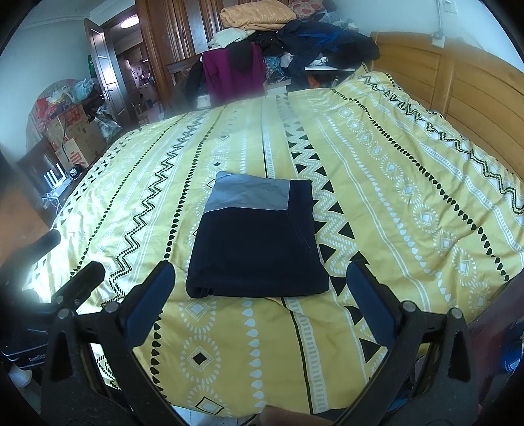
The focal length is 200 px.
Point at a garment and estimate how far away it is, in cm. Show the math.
Location: (255, 244)
Endpoints: (196, 234), (314, 234)
Apparent size = 314 - 196 = 118 px
True size ≈ 22.9 cm
Distance from the camera = focal length · true size / apparent size = 200 · 22.9 / 118 = 38.8 cm
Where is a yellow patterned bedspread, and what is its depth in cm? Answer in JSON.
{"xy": [408, 196], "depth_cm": 40.9}
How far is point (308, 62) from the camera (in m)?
1.081
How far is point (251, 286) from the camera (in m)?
0.309
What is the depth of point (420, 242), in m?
0.323
